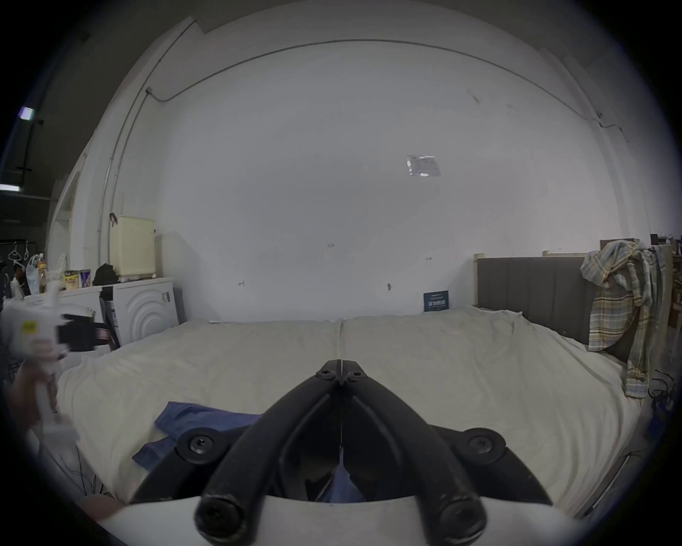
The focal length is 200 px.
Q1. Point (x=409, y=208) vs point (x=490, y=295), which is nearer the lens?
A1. point (x=490, y=295)

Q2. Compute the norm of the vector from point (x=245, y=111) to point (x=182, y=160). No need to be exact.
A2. about 0.7 m

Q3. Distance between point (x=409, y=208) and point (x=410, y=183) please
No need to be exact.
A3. about 0.2 m

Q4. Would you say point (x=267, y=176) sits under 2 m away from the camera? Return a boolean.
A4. true

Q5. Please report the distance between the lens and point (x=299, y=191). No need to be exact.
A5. about 1.2 m

